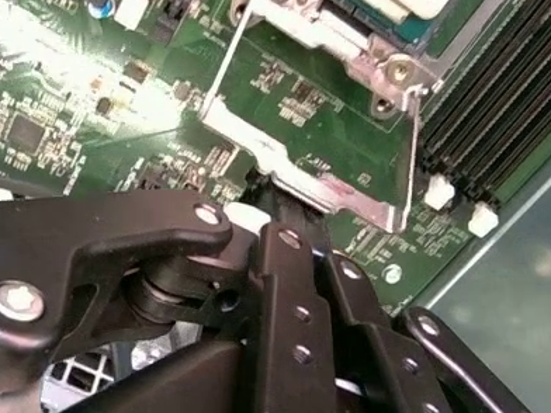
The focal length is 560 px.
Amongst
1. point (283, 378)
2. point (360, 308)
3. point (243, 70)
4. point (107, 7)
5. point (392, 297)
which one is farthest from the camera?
point (392, 297)

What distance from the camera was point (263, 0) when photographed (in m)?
0.173

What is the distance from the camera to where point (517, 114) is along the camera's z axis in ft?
0.637

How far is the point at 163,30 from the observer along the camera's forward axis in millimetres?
162

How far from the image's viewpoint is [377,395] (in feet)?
0.303

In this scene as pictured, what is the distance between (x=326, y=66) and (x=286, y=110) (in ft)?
0.064

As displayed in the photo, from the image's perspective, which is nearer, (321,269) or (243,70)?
(321,269)

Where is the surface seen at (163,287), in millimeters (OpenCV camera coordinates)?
(-24, 17, 116)

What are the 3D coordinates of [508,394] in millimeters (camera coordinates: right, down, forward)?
(48, 39, 115)

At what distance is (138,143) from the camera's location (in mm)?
197

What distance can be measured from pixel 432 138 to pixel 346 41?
0.152ft

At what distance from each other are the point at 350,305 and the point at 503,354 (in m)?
0.091

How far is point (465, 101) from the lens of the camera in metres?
0.192

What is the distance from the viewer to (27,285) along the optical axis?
0.238ft

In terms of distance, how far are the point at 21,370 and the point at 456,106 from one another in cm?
16.5

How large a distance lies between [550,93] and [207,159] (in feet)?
0.391

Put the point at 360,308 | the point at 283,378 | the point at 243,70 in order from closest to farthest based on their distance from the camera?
the point at 283,378 → the point at 360,308 → the point at 243,70

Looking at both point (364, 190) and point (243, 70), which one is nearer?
point (243, 70)

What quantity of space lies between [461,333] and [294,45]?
117 mm

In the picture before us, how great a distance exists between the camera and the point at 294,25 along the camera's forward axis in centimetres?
17.5

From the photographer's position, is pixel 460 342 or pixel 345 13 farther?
pixel 345 13

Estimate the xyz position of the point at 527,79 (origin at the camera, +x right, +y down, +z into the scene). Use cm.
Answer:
(8.4, -4.2, 19.3)

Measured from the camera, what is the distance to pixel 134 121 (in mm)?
193
